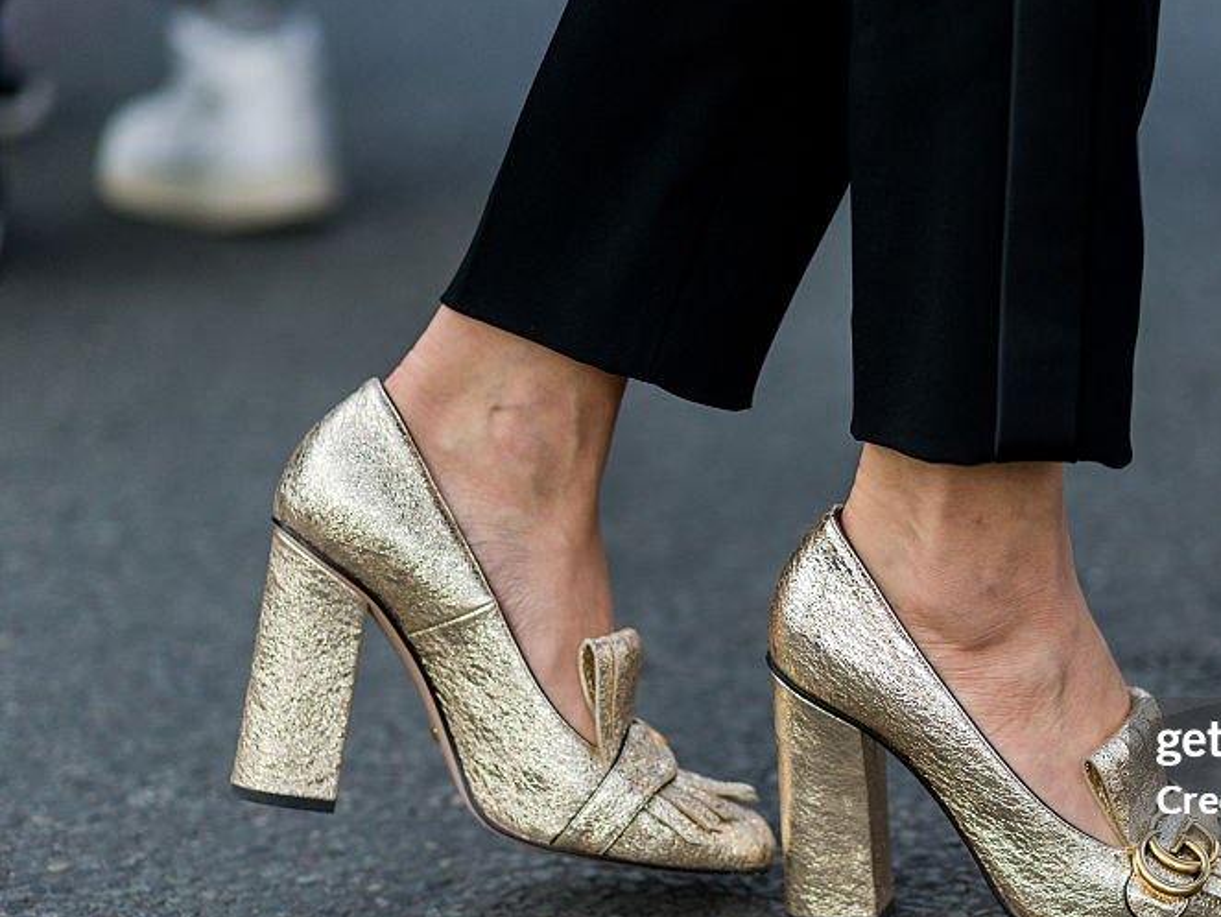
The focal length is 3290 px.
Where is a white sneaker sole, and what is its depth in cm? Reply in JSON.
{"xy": [224, 198], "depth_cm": 235.9}
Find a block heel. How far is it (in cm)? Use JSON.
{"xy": [299, 685], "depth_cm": 130.8}
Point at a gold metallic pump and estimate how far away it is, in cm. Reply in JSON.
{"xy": [978, 792], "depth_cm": 128.2}
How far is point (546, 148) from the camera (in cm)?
126.9
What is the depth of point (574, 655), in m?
1.313
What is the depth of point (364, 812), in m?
1.453
